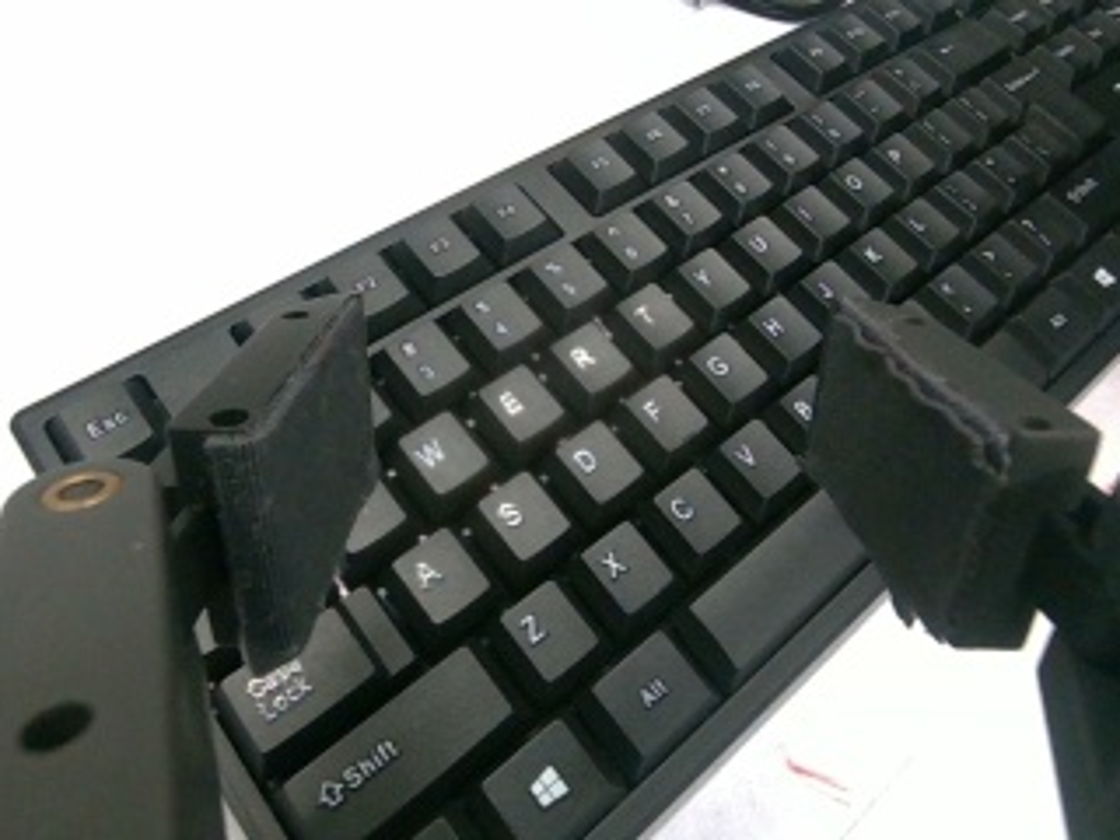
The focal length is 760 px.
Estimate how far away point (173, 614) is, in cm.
6.2
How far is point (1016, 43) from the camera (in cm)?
23.9
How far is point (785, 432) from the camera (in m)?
0.162
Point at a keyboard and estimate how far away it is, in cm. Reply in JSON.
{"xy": [607, 579], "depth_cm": 13.9}
